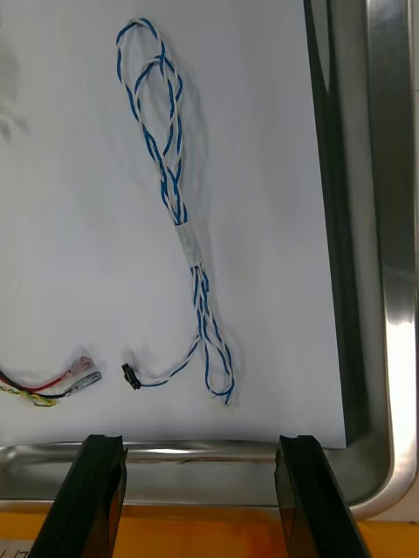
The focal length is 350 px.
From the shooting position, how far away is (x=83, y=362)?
0.605ft

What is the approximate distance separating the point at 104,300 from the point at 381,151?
13.1cm

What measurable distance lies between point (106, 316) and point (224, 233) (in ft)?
0.241

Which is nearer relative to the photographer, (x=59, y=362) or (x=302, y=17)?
(x=302, y=17)

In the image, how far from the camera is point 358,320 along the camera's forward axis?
0.140 meters

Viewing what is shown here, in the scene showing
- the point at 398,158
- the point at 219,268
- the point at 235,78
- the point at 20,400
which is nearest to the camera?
the point at 398,158

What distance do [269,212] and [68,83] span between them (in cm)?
9.6

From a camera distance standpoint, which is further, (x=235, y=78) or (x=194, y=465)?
(x=194, y=465)

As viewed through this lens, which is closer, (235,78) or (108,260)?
(235,78)

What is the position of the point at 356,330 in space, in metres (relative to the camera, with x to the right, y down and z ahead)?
(0.064, 0.022, 0.142)

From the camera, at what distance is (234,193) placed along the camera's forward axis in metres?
0.139

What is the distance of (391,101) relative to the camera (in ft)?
0.323

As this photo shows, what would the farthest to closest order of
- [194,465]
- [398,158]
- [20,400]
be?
[20,400]
[194,465]
[398,158]

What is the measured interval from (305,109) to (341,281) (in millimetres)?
67

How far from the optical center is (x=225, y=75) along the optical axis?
0.125 m

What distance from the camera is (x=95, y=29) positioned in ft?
0.421

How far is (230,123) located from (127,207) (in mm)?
55

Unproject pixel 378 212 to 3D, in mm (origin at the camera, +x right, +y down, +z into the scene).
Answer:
(56, -21, 109)

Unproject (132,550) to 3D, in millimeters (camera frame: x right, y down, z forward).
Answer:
(-41, 159, 198)

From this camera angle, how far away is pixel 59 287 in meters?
0.171

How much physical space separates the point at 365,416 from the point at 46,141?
18.4 cm

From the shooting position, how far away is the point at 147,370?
178 mm

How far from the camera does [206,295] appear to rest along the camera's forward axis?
0.515 ft
